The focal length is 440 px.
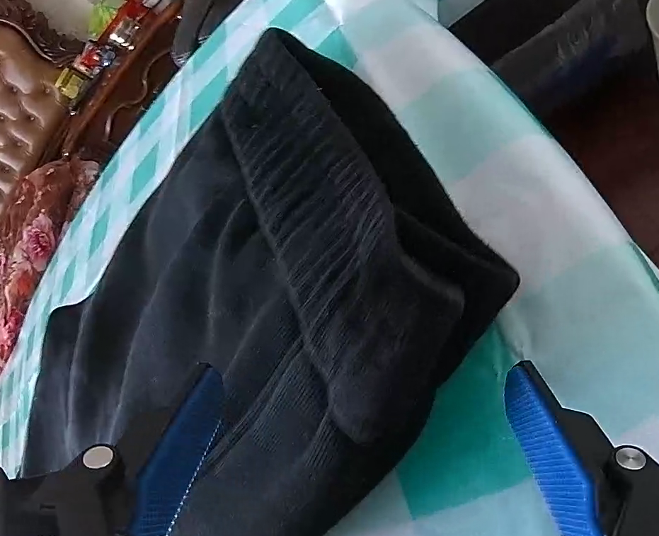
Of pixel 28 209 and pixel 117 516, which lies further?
pixel 28 209

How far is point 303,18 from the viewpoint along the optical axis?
0.30 metres

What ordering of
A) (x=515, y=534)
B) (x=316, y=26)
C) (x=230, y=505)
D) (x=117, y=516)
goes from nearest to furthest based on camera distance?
(x=117, y=516)
(x=515, y=534)
(x=230, y=505)
(x=316, y=26)

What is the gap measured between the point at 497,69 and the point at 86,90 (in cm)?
114.3

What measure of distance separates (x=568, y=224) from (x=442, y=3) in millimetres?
472

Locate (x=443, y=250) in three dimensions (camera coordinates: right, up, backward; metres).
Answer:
(0.035, 0.005, -0.133)

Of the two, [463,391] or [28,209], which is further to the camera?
[28,209]

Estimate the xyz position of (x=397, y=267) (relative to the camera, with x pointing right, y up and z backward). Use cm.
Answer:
(1.9, 0.0, -12.3)

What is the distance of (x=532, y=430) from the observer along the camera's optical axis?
0.294 feet

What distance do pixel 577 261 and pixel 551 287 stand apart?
12mm

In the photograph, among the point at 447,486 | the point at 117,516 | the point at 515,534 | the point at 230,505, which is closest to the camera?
the point at 117,516

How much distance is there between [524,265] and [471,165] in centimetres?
4.9

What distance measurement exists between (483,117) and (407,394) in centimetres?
11.6

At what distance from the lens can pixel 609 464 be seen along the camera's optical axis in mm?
65

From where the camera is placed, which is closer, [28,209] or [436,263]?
[436,263]

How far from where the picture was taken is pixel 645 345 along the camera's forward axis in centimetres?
10.3

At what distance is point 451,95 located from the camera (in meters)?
0.18

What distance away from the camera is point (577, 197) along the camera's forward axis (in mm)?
132

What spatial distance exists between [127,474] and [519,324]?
0.394ft

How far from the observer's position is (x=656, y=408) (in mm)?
95

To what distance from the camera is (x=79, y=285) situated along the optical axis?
45.2 cm

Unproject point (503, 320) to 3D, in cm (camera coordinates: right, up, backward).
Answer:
(5.8, -1.8, -13.6)

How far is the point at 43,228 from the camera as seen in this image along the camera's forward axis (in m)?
1.09
